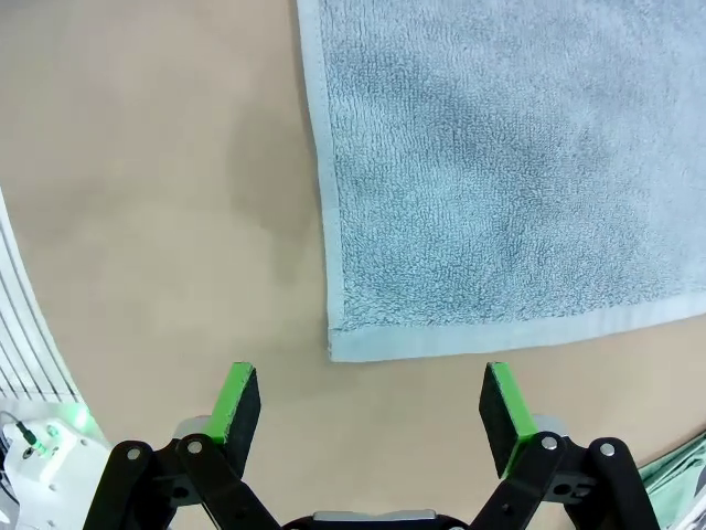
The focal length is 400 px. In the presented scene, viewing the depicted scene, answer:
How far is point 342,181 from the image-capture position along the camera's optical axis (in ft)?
0.507

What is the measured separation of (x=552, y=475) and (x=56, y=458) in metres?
0.500

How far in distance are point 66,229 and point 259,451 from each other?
6.41 inches

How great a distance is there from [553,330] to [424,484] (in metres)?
0.136

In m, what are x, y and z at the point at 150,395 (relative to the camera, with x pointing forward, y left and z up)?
(0.197, 0.114, -0.068)

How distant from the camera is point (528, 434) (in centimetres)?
9.4

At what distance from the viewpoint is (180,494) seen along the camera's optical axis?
89mm

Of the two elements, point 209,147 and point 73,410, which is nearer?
point 209,147

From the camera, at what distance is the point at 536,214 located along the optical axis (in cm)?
16.5

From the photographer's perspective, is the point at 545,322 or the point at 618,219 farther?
the point at 545,322

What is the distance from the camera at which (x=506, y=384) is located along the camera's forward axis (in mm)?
115

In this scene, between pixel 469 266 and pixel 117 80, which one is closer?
pixel 117 80

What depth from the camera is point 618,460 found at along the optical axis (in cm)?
7.7

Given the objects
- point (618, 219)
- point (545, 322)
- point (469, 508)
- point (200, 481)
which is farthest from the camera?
point (469, 508)

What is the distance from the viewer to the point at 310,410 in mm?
206

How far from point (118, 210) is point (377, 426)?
17.4 centimetres

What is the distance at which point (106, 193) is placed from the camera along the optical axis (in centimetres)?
14.8

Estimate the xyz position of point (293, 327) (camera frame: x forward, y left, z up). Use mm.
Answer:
(182, 28, -25)

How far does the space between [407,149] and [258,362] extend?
12.1cm

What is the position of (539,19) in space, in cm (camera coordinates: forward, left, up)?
(12.8, -7.5, 10.4)

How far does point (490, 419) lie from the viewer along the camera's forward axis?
12.0 centimetres

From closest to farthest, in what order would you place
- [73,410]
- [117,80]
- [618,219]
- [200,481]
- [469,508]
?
[200,481] < [117,80] < [618,219] < [469,508] < [73,410]

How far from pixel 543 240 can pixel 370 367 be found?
0.339 feet
